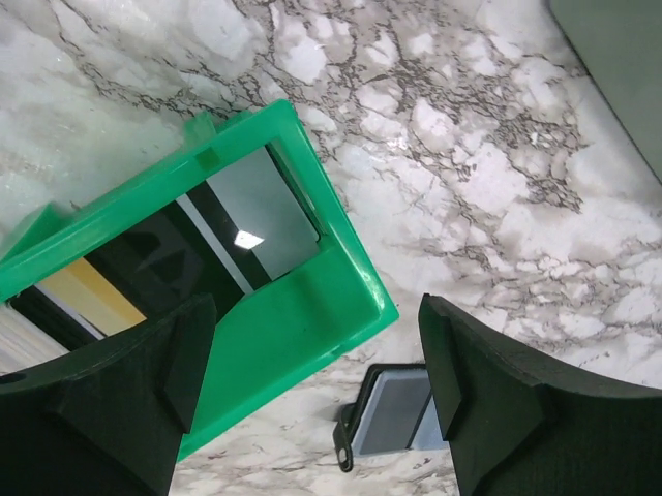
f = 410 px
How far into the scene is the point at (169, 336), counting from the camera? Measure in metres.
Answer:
Depth: 0.107 metres.
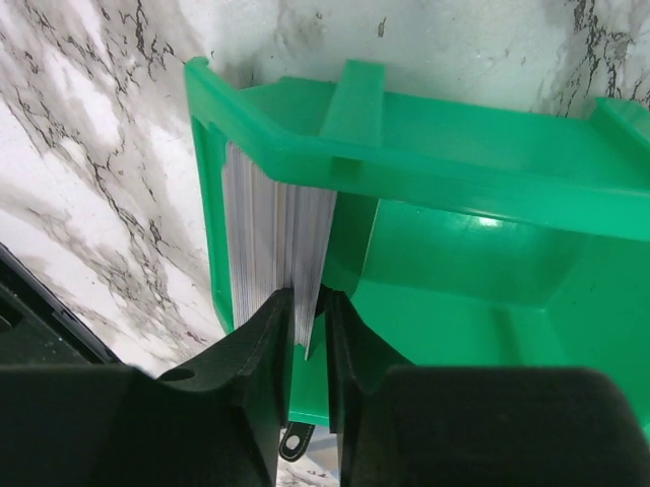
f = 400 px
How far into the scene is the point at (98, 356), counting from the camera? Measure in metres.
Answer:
Depth: 0.308 metres.
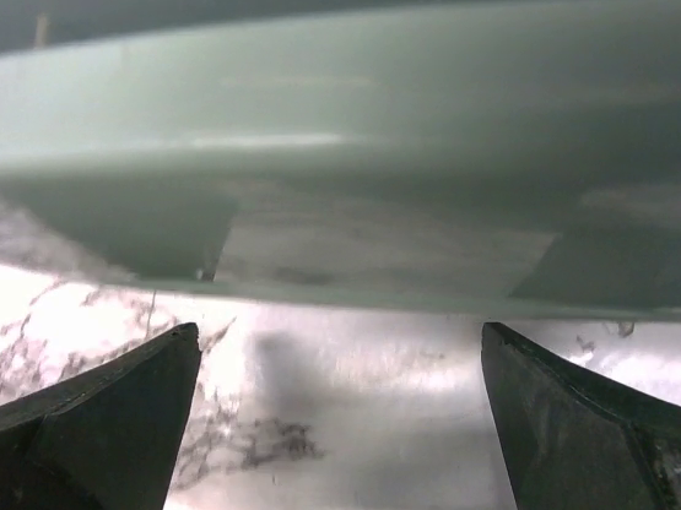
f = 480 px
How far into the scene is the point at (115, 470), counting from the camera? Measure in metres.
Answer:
Depth: 0.098 metres.
